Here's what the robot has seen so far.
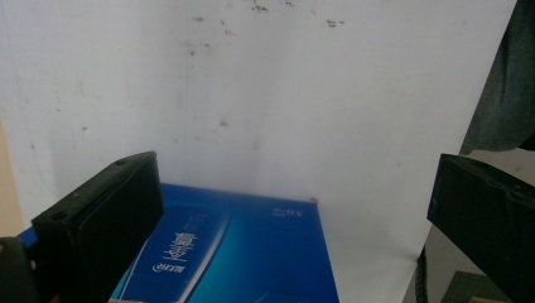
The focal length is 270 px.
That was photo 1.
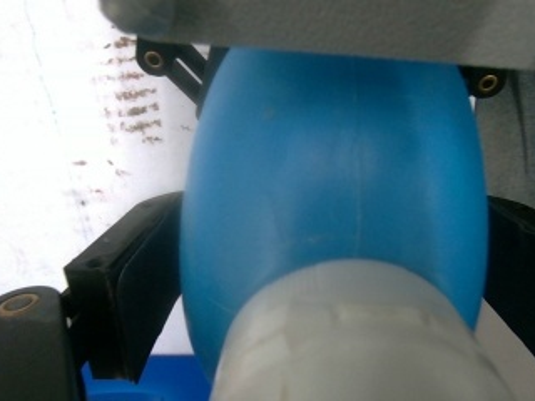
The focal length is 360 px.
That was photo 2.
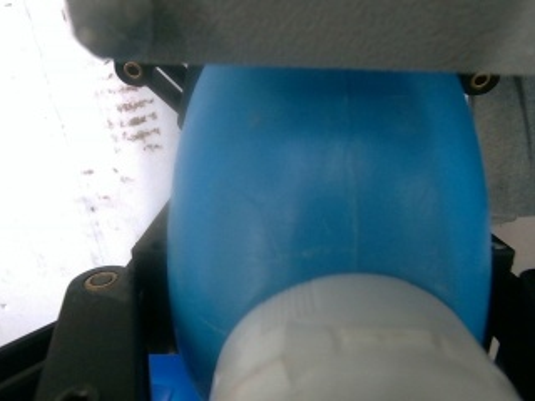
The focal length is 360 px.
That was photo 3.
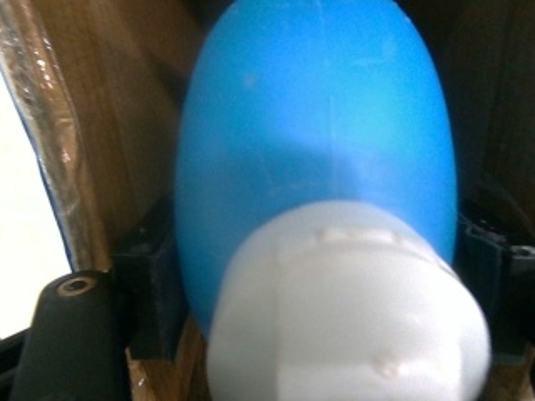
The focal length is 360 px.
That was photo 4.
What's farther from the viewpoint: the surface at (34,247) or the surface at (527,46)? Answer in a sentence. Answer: The surface at (34,247) is farther.
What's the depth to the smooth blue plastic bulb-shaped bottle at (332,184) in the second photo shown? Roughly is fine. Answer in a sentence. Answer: The camera is 61 mm from the smooth blue plastic bulb-shaped bottle at (332,184) in the second photo shown.
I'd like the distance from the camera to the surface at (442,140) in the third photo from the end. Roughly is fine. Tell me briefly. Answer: Estimated at 62 mm.
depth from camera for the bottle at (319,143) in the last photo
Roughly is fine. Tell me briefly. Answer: Roughly 67 mm from the viewpoint.
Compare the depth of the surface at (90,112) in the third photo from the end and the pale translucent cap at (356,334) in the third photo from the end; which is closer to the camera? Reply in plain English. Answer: Going with the pale translucent cap at (356,334) in the third photo from the end.
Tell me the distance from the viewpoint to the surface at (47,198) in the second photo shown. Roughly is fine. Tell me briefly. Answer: Close to 289 mm.
